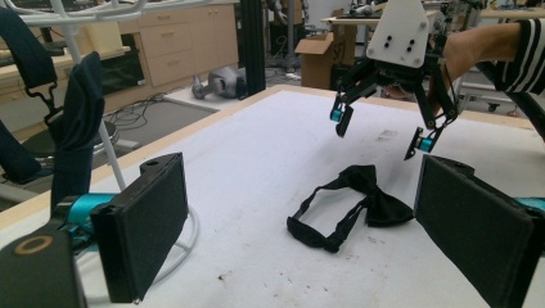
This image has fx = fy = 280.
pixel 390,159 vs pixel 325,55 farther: pixel 325,55
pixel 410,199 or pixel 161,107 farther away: pixel 161,107
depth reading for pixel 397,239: 0.26 m
